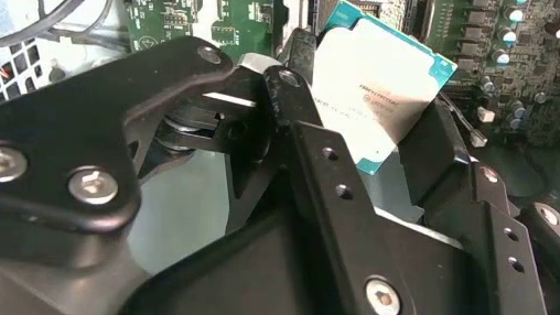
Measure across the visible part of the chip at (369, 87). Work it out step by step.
Actual span ≈ 4.1 cm
Opposite edges: (316, 48), (415, 122)
Span in the image = sqrt((415 - 316)^2 + (122 - 48)^2) = 124 px
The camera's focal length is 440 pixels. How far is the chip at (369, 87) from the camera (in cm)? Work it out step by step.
Depth = focal length * actual span / span in the image = 440 * 4.1 / 124 = 14.5 cm
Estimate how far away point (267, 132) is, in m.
0.104
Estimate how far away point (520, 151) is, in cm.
31.7
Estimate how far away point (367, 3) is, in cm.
26.2
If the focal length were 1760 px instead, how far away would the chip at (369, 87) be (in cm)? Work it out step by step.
Depth = focal length * actual span / span in the image = 1760 * 4.1 / 124 = 58.2 cm
